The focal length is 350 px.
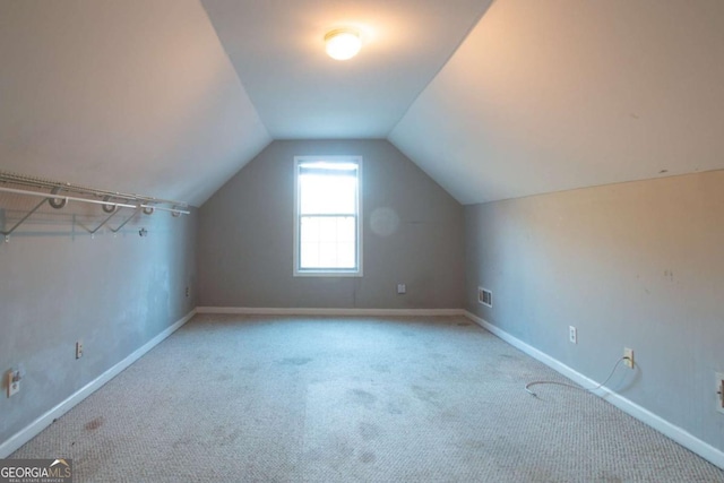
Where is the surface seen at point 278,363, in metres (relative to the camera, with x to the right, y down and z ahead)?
(-0.71, 1.05, 2.99)

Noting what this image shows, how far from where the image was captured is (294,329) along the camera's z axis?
3.94m

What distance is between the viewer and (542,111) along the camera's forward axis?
84.5 inches

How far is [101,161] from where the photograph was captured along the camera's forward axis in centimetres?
221

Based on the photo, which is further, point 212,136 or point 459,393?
point 212,136

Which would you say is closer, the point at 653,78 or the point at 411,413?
the point at 653,78

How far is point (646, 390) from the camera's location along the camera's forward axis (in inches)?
81.0

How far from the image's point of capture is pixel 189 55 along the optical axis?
206 cm

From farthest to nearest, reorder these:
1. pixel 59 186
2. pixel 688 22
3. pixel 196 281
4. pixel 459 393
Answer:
pixel 196 281
pixel 459 393
pixel 59 186
pixel 688 22

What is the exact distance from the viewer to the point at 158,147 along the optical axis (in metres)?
2.61

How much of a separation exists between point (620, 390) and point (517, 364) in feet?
2.67

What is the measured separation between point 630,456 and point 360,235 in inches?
134

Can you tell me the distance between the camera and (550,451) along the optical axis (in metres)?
1.80

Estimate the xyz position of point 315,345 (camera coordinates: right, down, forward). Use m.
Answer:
(-0.46, 1.03, 3.44)

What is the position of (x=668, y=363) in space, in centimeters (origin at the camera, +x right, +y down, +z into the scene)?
(170, 68, 193)

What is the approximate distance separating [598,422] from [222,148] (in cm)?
378

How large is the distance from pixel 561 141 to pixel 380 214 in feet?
8.59

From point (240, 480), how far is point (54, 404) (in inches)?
53.8

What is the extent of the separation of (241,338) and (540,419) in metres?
2.77

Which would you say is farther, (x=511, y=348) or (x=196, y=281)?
(x=196, y=281)

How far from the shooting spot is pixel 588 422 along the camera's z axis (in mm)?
2068

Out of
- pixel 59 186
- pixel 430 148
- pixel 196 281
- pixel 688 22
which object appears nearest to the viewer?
pixel 688 22

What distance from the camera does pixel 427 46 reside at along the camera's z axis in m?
2.26
